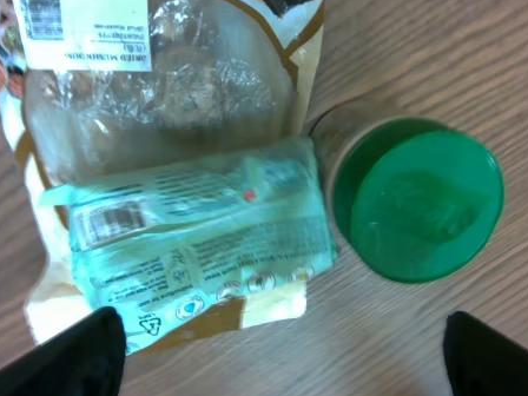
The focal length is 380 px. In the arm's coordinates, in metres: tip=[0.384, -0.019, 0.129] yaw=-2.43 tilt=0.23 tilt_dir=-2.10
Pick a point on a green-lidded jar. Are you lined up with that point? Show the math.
Green-lidded jar: pixel (413, 179)
Spot straight below the gripper: (254, 205)
Offset right in the image ≈ 0.057 m
Offset up in the image ≈ 0.018 m
Image right, in the arm's axes = (cos(yaw), sin(yaw)) = (cos(-2.43), sin(-2.43)) = (-0.757, -0.653)
Image up, in the arm's axes = (-sin(yaw), cos(yaw)) = (0.653, -0.757)
Move = offset right × image right + offset up × image up = 0.057 × (-0.757, -0.653) + 0.018 × (0.653, -0.757) = (-0.031, -0.051) m
Target = tip + move = (0.384, -0.019) + (-0.031, -0.051) = (0.353, -0.070) m
Distance to move = √((-0.031)² + (-0.051)²) = 0.060 m
Lined up (within 0.02 m)? 0.060 ≥ 0.02, so no
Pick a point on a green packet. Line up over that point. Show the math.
Green packet: pixel (200, 231)
Spot straight below the gripper: (254, 205)
Offset right in the image ≈ -0.023 m
Offset up in the image ≈ -0.009 m
Image right, in the arm's axes = (cos(yaw), sin(yaw)) = (cos(-2.43), sin(-2.43)) = (-0.757, -0.653)
Image up, in the arm's axes = (-sin(yaw), cos(yaw)) = (0.653, -0.757)
Move = offset right × image right + offset up × image up = -0.023 × (-0.757, -0.653) + (-0.009) × (0.653, -0.757) = (0.012, 0.022) m
Target = tip + move = (0.384, -0.019) + (0.012, 0.022) = (0.396, 0.003) m
Distance to move = √(0.012² + 0.022²) = 0.025 m
Already lined up (within 0.02 m)? 0.025 ≥ 0.02, so no
